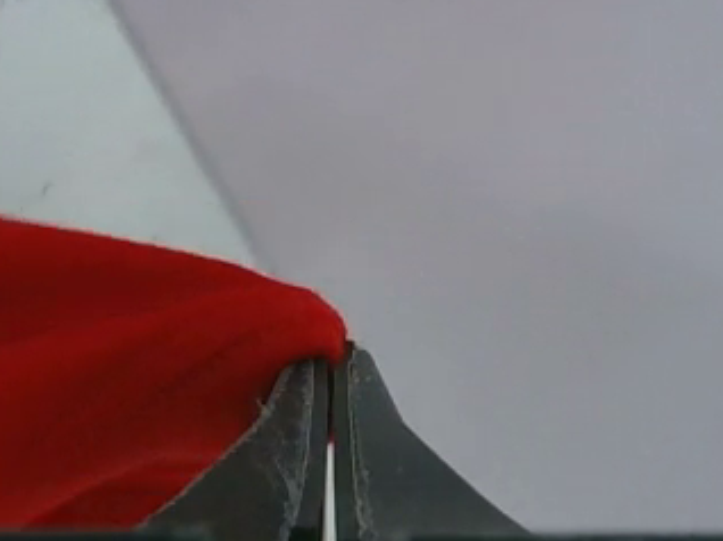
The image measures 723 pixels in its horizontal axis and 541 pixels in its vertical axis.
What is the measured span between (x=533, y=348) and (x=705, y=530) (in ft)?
0.432

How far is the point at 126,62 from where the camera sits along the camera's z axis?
483 millimetres

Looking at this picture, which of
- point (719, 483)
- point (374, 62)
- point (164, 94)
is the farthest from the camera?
point (164, 94)

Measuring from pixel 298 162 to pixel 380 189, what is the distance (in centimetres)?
5.0

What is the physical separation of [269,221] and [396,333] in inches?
3.82

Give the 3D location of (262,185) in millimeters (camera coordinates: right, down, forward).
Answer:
(-56, -48, 497)

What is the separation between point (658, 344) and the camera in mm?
413

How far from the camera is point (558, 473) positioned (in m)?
0.505

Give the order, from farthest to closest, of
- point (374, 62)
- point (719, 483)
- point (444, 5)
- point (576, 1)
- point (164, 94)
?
point (164, 94) > point (719, 483) > point (374, 62) > point (444, 5) > point (576, 1)

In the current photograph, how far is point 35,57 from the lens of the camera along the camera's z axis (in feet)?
1.453

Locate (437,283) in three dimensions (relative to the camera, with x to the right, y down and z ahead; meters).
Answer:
(0.040, 0.006, 0.468)

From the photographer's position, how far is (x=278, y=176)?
48.5 centimetres

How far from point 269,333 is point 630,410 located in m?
0.337

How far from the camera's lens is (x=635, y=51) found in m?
0.337

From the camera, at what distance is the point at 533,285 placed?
1.424 ft

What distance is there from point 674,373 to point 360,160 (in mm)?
182

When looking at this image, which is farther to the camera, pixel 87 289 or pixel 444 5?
pixel 444 5

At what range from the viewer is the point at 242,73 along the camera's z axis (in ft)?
1.491

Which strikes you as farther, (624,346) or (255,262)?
(255,262)

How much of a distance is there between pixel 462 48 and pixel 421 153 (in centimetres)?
6.2

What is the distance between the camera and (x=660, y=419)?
440 mm

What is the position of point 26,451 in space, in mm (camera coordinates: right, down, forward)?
(-62, 34, 165)

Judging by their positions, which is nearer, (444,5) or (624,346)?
(444,5)
